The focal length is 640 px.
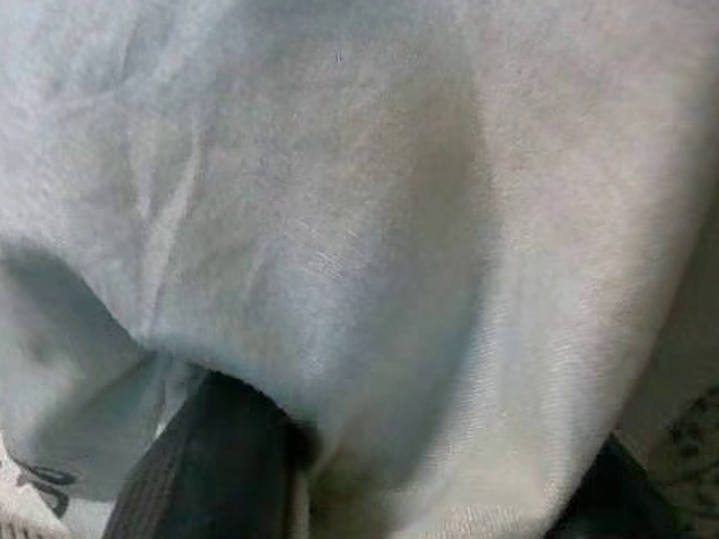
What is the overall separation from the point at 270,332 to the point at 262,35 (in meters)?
0.030

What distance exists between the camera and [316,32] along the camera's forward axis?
6.5 cm

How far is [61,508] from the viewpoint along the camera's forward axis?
0.426 ft

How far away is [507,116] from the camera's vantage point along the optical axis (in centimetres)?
6.6

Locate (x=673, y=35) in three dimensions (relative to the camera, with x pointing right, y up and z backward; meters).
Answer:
(0.028, 0.021, -0.061)

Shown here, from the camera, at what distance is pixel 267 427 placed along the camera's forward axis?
2.79 inches

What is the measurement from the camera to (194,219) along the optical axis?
0.068 metres

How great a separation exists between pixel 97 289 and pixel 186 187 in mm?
17

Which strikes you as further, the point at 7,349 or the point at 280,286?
the point at 7,349

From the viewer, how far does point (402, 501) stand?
0.227 ft

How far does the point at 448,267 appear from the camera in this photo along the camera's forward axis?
0.222 feet

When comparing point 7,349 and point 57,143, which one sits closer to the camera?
point 57,143

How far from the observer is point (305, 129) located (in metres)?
0.065

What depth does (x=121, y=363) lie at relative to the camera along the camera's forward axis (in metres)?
0.082

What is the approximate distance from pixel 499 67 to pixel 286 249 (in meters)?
0.028

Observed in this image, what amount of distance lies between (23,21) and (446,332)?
64 millimetres

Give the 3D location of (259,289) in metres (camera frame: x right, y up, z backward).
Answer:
(-0.011, -0.002, -0.068)

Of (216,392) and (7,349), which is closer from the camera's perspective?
(216,392)

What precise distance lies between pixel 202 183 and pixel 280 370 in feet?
0.071

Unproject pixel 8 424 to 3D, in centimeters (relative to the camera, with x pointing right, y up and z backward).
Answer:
(-6.4, -2.8, -11.3)

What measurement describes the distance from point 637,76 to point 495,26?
14 mm
